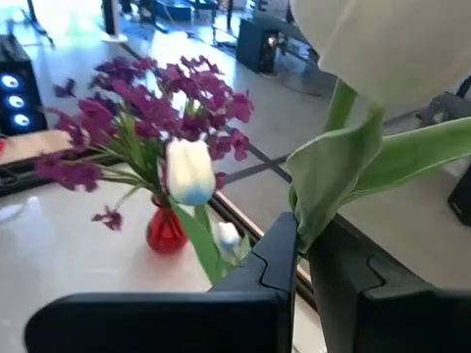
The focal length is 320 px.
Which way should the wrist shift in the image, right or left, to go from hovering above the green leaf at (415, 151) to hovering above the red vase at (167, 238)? left
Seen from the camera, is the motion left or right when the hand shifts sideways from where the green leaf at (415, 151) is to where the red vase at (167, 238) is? left
